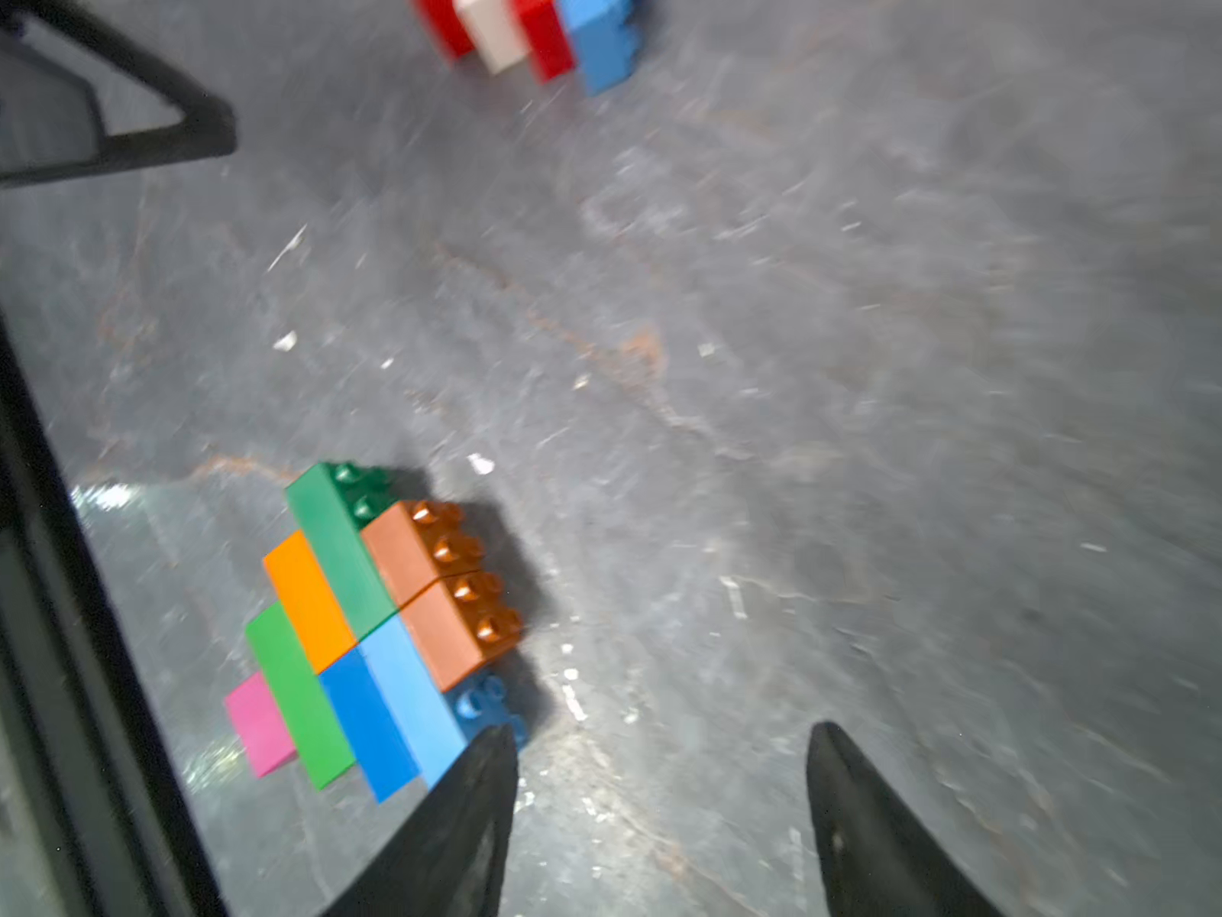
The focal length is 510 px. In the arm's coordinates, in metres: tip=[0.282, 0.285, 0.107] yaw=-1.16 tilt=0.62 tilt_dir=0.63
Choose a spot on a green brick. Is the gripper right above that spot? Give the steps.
Green brick: at (308, 714)
Going straight down, the gripper lands at: (702, 640)
Gap right in the picture ≈ -0.143 m
Gap up in the picture ≈ -0.025 m
Picture right, in the arm's axes = (cos(yaw), sin(yaw)) = (cos(-1.16), sin(-1.16)) = (0.399, -0.917)
Picture up, in the arm's axes = (-sin(yaw), cos(yaw)) = (0.917, 0.399)
Move = gap right × picture right + gap up × picture up = -0.143 × (0.399, -0.917) + (-0.025) × (0.917, 0.399) = (-0.080, 0.121) m
Target = tip + move = (0.282, 0.285) + (-0.080, 0.121) = (0.202, 0.406) m
Length of the move = √((-0.080)² + 0.121²) = 0.145 m
Lined up (within 0.02 m)? 0.145 ≥ 0.02, so no
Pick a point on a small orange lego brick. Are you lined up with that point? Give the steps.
Small orange lego brick: at (420, 549)
Going straight down, the gripper lands at: (702, 640)
Gap right in the picture ≈ -0.099 m
Gap up in the picture ≈ 0.031 m
Picture right, in the arm's axes = (cos(yaw), sin(yaw)) = (cos(-1.16), sin(-1.16)) = (0.399, -0.917)
Picture up, in the arm's axes = (-sin(yaw), cos(yaw)) = (0.917, 0.399)
Move = gap right × picture right + gap up × picture up = -0.099 × (0.399, -0.917) + 0.031 × (0.917, 0.399) = (-0.011, 0.103) m
Target = tip + move = (0.282, 0.285) + (-0.011, 0.103) = (0.271, 0.388) m
Length of the move = √((-0.011)² + 0.103²) = 0.104 m
Lined up (within 0.02 m)? 0.104 ≥ 0.02, so no
